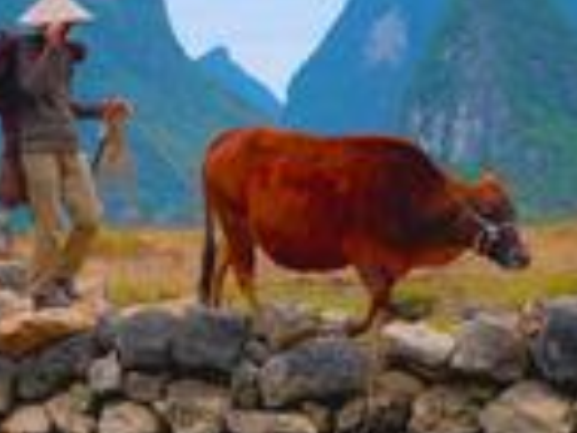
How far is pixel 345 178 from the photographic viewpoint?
32.3ft

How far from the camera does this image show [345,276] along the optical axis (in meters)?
14.0

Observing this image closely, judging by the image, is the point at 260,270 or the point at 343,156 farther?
the point at 260,270

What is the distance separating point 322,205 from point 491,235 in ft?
2.58

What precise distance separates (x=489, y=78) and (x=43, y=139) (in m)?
67.3

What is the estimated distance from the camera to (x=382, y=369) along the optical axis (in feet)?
31.3

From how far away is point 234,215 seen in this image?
33.7ft

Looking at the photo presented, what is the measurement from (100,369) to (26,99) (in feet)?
4.88

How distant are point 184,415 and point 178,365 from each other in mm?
235

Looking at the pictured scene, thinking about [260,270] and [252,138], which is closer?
[252,138]

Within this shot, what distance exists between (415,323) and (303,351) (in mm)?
576

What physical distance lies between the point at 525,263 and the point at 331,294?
2895 millimetres

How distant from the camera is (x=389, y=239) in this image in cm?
979

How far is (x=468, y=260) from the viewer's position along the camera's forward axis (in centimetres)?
1387

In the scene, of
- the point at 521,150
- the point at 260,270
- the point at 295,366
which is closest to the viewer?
the point at 295,366

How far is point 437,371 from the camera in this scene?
9.43 m

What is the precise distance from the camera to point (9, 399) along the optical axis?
10328 millimetres

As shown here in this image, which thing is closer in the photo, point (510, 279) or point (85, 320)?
point (85, 320)

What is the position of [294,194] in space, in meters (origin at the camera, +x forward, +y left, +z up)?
(9.93, -0.03, 0.10)

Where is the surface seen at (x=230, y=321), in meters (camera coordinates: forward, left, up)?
(9.81, 0.27, -0.48)

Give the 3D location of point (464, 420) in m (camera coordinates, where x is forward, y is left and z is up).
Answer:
(9.41, -0.77, -0.89)

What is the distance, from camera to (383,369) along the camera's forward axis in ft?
31.4

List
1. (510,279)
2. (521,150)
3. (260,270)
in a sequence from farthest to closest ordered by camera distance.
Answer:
(521,150), (260,270), (510,279)
